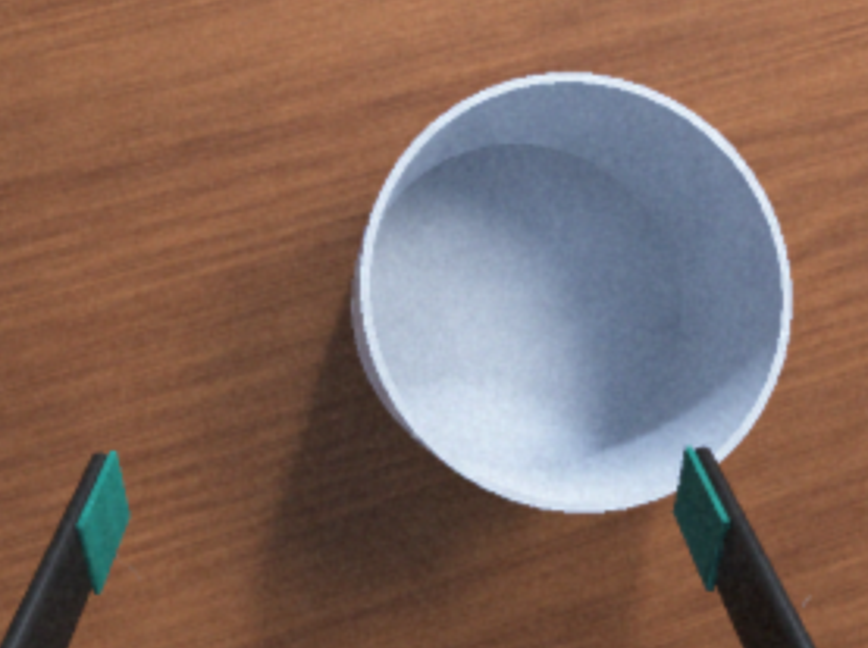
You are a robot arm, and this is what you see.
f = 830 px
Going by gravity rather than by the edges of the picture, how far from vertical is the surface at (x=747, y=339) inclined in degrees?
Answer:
0
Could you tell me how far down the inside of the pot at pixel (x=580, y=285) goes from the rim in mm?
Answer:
53
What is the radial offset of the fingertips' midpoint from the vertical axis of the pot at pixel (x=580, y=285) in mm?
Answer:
63
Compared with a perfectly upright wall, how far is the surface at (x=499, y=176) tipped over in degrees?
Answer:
90
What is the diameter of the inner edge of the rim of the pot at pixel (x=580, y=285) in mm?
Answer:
102
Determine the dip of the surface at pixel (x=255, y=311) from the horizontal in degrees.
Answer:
0
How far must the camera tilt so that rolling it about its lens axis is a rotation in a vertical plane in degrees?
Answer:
80
